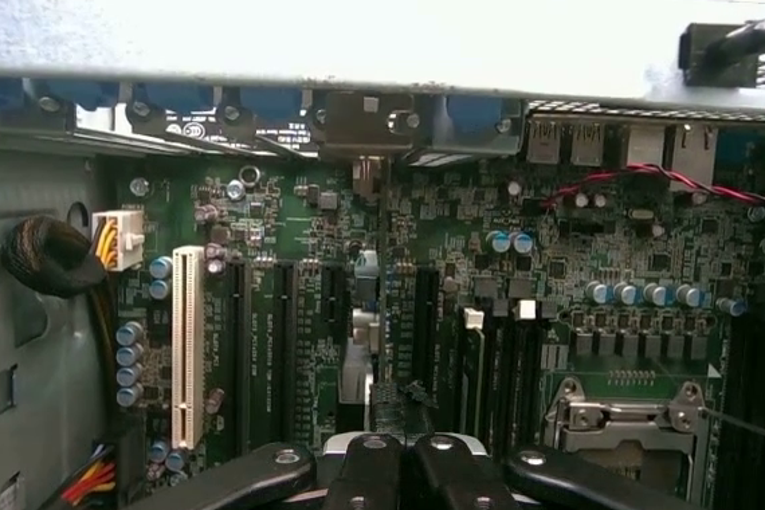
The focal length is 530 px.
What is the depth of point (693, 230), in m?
0.23
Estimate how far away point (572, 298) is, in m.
0.23
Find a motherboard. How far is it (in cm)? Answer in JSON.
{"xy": [549, 303], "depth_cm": 21.8}
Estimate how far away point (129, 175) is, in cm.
22.7
